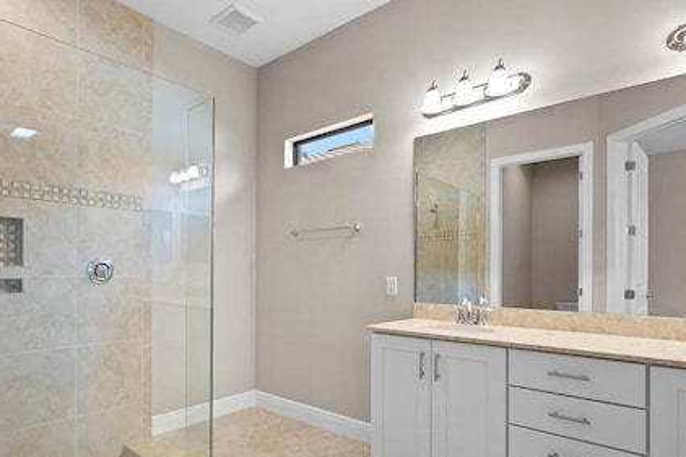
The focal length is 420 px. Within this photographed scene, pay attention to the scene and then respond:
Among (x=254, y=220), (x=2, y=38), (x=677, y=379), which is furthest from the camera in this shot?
(x=254, y=220)

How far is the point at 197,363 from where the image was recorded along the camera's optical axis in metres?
2.31

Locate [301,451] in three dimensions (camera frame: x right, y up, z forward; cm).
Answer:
(-27, -142, 254)

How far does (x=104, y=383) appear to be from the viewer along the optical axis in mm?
2098

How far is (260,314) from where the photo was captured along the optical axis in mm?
3434

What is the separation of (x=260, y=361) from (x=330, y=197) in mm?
1490

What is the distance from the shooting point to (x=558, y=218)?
88.7 inches

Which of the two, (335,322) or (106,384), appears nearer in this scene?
(106,384)

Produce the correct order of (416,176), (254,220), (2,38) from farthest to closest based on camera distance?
(254,220)
(416,176)
(2,38)

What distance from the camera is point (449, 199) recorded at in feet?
8.47

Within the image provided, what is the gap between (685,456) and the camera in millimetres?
1452

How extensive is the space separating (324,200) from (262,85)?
1250mm

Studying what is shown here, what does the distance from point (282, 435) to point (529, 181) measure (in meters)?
2.19

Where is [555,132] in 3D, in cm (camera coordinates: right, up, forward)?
(101, 45, 229)

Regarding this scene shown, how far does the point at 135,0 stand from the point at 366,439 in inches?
127

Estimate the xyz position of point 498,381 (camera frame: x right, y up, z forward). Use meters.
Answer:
(0.63, -0.64, 1.81)

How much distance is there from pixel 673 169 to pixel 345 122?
184 cm

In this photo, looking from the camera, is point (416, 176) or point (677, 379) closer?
point (677, 379)

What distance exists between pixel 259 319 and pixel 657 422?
2.62 m

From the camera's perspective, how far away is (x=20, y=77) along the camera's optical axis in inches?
75.0

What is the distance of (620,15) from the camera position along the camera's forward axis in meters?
2.19

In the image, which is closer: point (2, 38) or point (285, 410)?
point (2, 38)

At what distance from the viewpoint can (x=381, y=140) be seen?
290 centimetres
